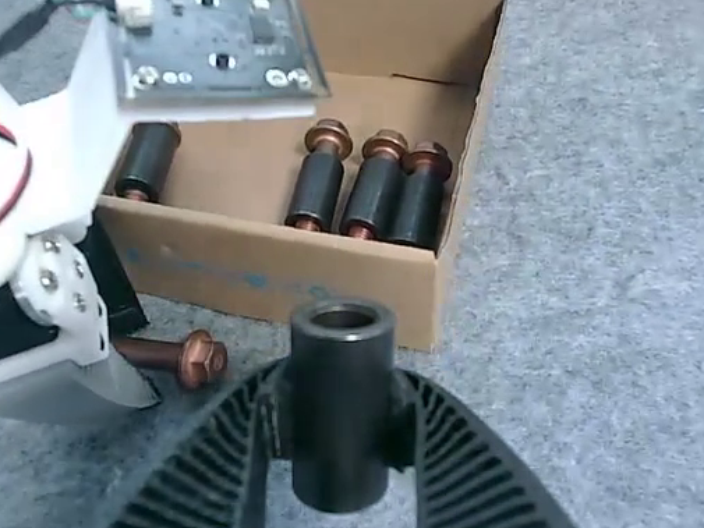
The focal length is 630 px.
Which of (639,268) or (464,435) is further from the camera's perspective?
(639,268)

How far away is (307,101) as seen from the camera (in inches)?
5.19

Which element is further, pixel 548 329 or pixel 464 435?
pixel 548 329

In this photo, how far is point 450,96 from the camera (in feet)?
0.977

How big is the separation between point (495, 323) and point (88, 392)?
0.133 m

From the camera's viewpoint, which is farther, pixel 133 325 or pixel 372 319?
pixel 133 325

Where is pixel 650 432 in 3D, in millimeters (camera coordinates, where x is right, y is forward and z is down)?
(94, 195, 53)

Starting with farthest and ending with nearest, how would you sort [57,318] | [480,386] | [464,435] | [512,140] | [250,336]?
[512,140] → [250,336] → [480,386] → [57,318] → [464,435]

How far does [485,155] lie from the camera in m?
0.275

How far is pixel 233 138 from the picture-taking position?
0.962ft

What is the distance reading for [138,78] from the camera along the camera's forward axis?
0.125 meters

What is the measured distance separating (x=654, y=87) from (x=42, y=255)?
274 mm

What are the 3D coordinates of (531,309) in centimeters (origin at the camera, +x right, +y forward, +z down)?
(6.5, 22.6, 1.7)

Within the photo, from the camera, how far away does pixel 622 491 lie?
185 mm

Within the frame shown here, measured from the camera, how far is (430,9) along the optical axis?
270mm

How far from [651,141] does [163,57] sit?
8.75 inches

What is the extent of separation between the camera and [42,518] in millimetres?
196

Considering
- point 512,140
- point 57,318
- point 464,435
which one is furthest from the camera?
point 512,140

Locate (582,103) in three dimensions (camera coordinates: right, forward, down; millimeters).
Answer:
(108, 291, -75)

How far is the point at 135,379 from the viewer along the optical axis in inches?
7.86

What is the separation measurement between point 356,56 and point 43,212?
195 millimetres

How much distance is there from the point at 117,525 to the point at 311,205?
17.2 cm

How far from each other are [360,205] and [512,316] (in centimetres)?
7.0
